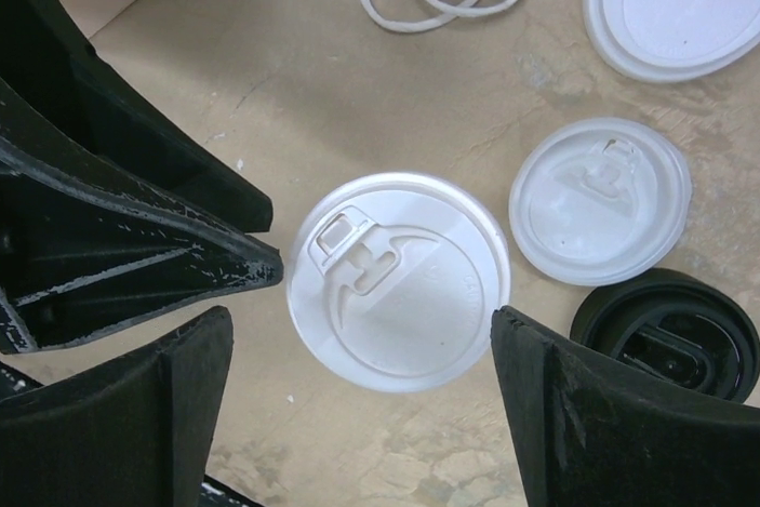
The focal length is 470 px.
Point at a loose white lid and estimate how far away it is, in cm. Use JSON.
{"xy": [601, 199], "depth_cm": 26.5}
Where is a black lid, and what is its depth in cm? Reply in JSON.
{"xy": [670, 336], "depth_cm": 24.2}
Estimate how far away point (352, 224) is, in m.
0.170
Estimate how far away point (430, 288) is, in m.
0.175
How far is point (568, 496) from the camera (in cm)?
9.4
